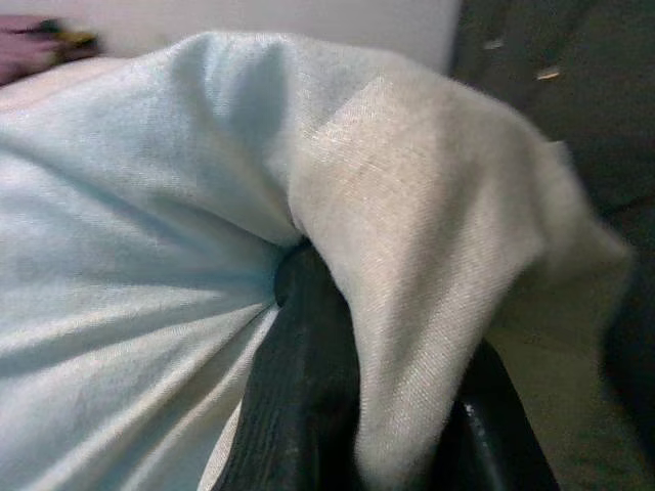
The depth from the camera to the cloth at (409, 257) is 6 centimetres.
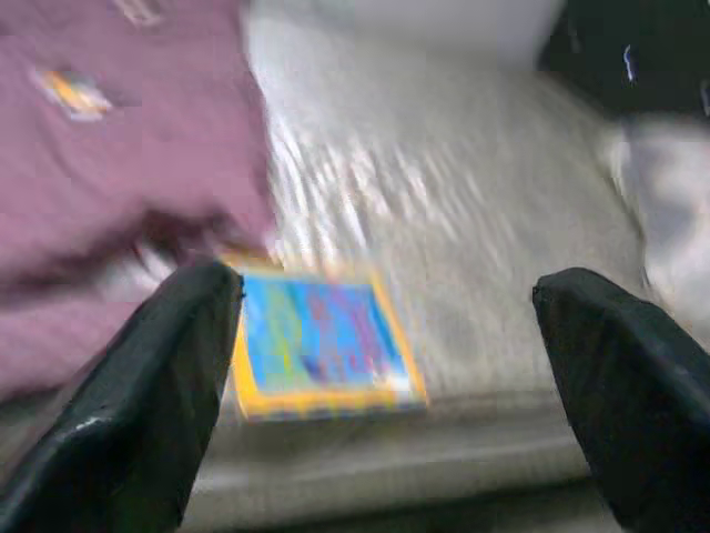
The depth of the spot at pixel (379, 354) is 45 centimetres.
